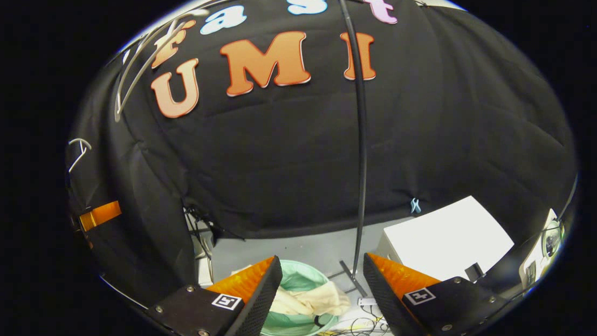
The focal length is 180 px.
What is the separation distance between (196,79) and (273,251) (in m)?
1.340

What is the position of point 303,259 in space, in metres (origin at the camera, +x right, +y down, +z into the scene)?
(0.023, 0.726, 1.055)

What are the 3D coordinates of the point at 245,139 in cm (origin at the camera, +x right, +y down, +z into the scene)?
(-26.1, -15.6, 80.0)

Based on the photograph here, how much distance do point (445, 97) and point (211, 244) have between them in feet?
7.114

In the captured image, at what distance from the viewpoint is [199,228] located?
126.0 cm

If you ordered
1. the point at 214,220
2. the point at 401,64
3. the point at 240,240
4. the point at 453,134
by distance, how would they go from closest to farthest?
the point at 401,64 → the point at 453,134 → the point at 214,220 → the point at 240,240

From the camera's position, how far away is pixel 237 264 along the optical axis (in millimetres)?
1073

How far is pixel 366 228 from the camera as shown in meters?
1.153

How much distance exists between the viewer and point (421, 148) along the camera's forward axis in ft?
2.836

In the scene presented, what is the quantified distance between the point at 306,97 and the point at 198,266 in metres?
1.590

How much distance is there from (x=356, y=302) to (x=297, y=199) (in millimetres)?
877

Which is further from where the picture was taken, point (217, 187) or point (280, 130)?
point (217, 187)

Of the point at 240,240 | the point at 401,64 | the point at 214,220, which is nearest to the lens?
the point at 401,64

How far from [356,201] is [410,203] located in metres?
0.510

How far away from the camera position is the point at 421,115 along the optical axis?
74.6 cm

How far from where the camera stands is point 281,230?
120.0 cm

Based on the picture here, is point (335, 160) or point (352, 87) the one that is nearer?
point (352, 87)

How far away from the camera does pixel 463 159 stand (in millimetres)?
881

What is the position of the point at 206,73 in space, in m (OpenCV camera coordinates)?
(-0.432, -0.493, 0.589)

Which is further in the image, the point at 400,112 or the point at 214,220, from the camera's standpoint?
the point at 214,220

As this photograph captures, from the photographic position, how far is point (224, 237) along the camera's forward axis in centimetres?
128.0

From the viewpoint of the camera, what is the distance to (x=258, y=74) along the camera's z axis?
0.629m

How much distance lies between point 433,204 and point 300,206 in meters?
1.164
